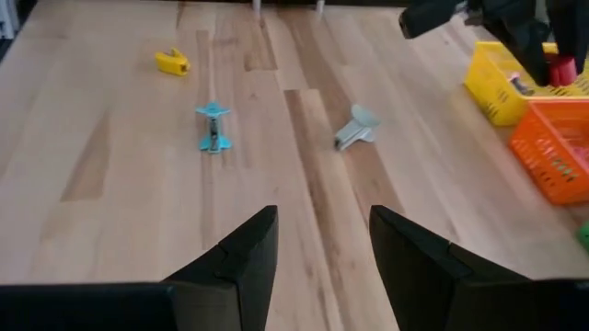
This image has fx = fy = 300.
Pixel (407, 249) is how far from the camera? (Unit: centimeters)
about 7.7 centimeters
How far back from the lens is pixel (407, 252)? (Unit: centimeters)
about 7.7 centimeters
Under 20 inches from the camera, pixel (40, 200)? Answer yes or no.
yes
